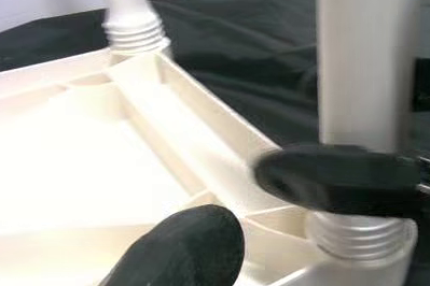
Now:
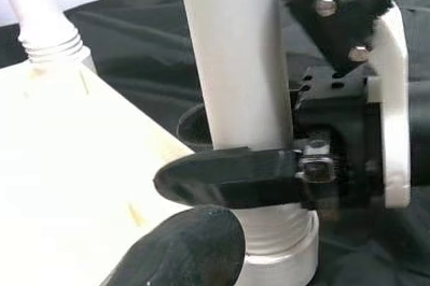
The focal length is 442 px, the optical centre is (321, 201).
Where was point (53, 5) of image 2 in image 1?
out of view
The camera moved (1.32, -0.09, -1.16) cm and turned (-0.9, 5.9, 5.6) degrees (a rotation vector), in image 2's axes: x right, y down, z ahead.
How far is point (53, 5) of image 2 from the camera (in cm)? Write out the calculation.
In image 1: out of view, so can't triangulate
Estimated depth ≈ 30.7 cm
